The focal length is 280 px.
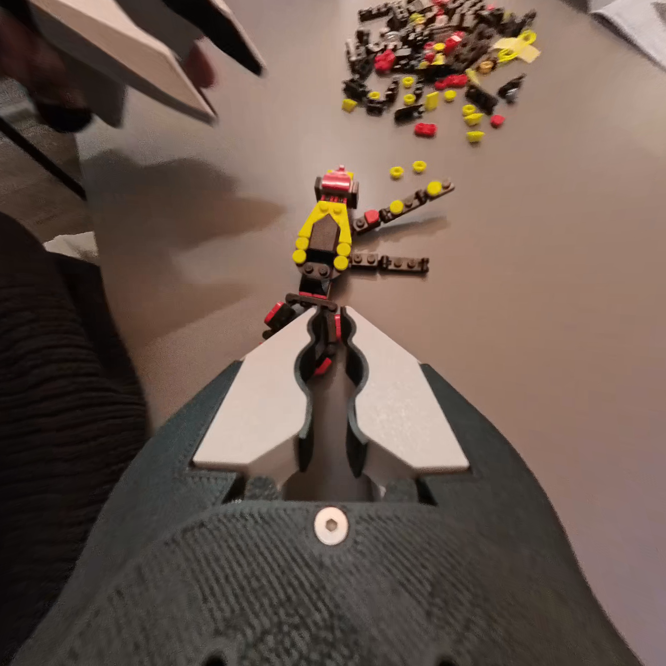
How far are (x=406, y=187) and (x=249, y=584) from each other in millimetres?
214

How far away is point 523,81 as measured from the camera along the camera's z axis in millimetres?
216

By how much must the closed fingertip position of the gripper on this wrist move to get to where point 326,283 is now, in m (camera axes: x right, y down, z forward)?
(-0.003, -0.013, 0.003)

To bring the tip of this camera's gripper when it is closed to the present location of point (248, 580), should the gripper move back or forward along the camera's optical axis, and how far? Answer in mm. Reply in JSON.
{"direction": "back", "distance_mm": 109}

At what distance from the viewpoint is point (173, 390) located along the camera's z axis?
158mm

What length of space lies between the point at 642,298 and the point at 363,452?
0.637 ft

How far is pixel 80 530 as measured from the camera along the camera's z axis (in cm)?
11.9

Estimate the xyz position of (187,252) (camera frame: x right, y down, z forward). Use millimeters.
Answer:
(-97, -54, 187)

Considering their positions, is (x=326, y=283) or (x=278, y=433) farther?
(x=326, y=283)

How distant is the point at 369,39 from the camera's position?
23.8 cm

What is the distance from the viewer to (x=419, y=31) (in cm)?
22.8

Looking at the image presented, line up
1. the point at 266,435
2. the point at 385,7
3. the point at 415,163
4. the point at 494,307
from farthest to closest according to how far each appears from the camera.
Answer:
the point at 385,7 > the point at 415,163 > the point at 494,307 > the point at 266,435

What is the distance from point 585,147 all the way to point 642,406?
0.17m

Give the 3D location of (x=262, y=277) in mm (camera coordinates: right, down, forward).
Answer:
(-45, -35, 177)

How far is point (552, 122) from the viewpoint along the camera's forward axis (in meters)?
0.20

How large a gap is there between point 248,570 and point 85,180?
11.29 inches

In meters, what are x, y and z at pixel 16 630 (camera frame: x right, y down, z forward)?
(-0.115, 0.108, 0.101)

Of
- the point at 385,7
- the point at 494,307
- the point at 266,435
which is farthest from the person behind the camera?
the point at 385,7

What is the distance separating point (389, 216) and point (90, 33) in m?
0.15

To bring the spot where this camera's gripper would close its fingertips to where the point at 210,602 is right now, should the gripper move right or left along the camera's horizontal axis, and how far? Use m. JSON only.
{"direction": "left", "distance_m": 0.018}

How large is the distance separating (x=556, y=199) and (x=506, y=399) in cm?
13.8

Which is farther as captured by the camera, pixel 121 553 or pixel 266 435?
pixel 266 435

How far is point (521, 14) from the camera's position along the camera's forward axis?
9.50 inches

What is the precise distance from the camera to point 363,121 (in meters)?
0.21

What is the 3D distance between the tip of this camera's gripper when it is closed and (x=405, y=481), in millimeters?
105

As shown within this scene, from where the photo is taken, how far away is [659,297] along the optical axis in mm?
157

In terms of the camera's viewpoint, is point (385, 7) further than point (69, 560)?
Yes
